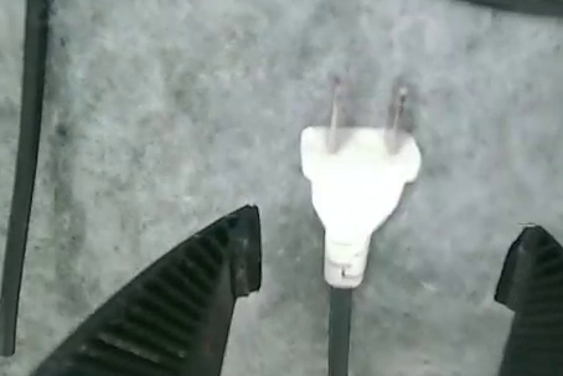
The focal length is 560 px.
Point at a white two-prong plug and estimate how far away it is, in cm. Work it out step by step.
Location: (357, 166)
Endpoints: (312, 192), (418, 170)
Size in pixels = √((418 - 312)² + (192 - 170)²) = 108 px
Real size ≈ 2.5 cm
Distance = focal length · real size / size in pixels = 560 · 2.5 / 108 = 13.0 cm
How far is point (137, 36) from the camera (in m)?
0.121
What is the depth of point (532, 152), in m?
0.125
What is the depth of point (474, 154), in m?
0.126
